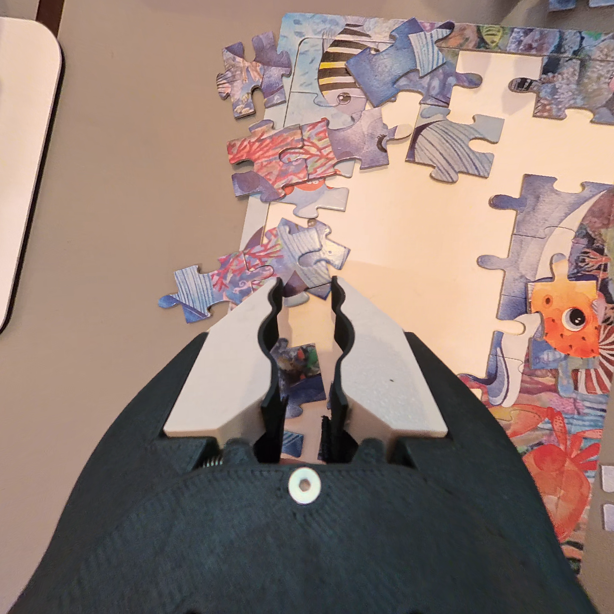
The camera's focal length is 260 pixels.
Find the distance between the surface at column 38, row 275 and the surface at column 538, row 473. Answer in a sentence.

Measured in 3D, the distance from the surface at column 38, row 275 to the surface at column 538, row 473 is 33.1 cm.

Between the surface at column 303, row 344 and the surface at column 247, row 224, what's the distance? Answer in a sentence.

Measured in 3D, the distance from the surface at column 303, row 344 to the surface at column 247, row 224 is 8.3 cm.

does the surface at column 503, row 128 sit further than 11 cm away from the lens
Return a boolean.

true

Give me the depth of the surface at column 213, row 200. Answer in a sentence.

Along the camera's viewing axis, the surface at column 213, row 200 is 16.4 cm out.

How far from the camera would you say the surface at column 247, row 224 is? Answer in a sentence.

The estimated depth of the surface at column 247, row 224 from the camera is 16.2 cm.

